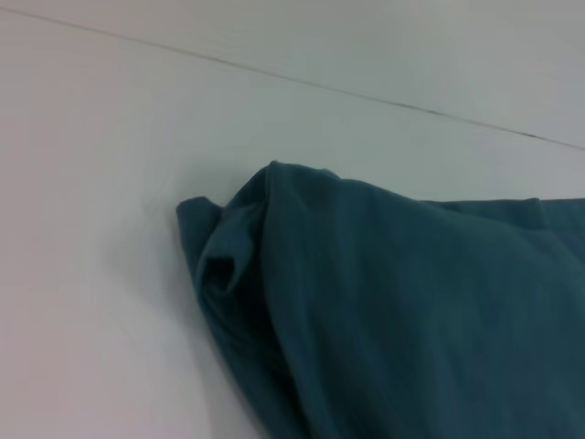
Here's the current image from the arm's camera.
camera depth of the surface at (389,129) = 378 mm
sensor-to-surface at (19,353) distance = 180 mm
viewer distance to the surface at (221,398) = 202 mm
